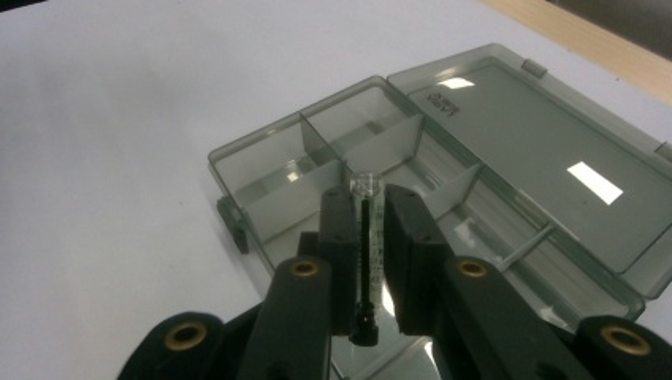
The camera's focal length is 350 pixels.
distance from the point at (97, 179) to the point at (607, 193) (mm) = 356
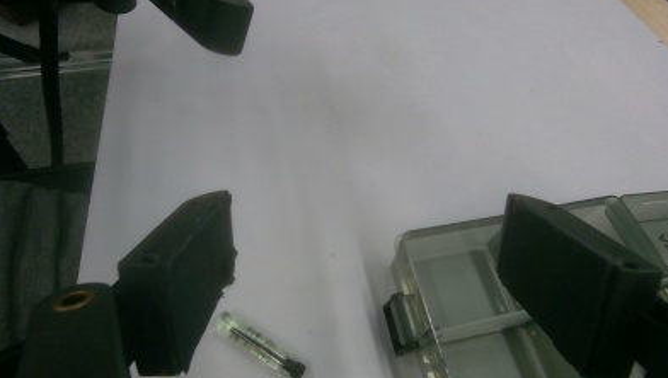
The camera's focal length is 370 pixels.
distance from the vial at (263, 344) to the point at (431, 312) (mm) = 93
